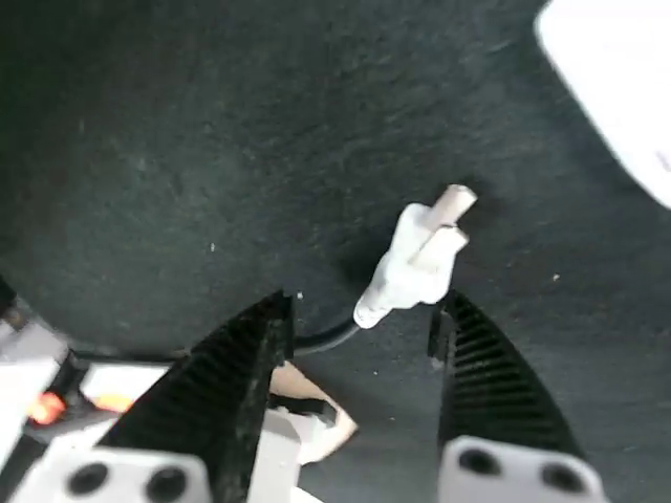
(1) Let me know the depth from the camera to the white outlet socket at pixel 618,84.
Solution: Approximately 8.7 centimeters.
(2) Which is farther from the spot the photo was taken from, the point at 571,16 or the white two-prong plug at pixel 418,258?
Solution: The white two-prong plug at pixel 418,258.
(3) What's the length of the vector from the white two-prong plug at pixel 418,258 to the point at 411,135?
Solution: Approximately 3.0 centimeters.
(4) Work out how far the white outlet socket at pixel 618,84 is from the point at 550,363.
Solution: Approximately 9.7 centimeters.
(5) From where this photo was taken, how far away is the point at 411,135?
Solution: Approximately 10.1 centimeters.
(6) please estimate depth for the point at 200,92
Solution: Approximately 10.2 centimeters.
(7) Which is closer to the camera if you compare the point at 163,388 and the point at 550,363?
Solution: The point at 163,388.
